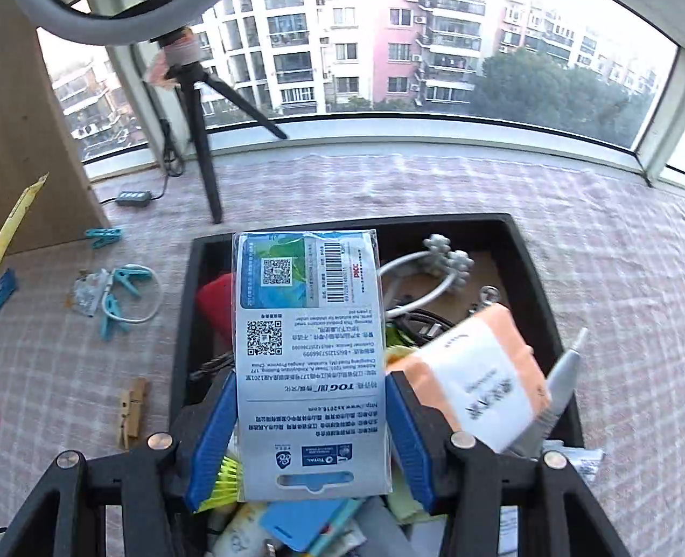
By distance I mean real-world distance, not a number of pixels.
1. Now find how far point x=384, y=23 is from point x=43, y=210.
around 53.0 cm
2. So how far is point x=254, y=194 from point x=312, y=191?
around 7.2 cm
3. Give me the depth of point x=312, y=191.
around 39.1 cm
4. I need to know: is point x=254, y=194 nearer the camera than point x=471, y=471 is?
no
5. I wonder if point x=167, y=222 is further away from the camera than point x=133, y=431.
yes
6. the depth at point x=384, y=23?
around 32.7 cm
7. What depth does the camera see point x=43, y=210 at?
around 32.1 cm
